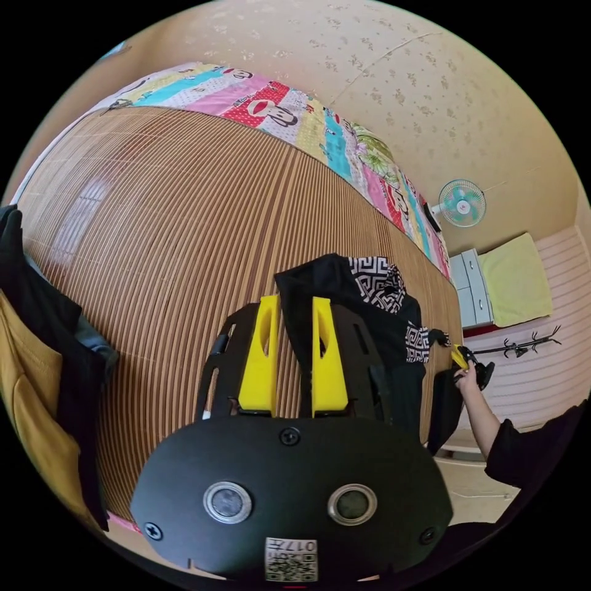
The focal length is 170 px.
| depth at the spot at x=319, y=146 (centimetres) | 41 |
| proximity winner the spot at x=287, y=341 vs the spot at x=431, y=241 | spot at x=287, y=341 |
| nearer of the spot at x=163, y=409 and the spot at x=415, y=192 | spot at x=163, y=409 |
